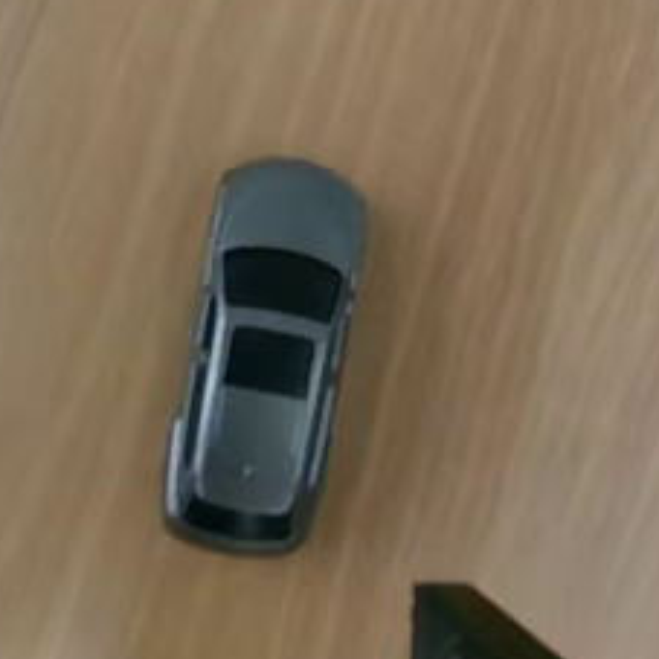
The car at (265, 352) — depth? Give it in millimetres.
181 millimetres
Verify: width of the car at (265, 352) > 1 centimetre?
yes
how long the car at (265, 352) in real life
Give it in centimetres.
7 centimetres
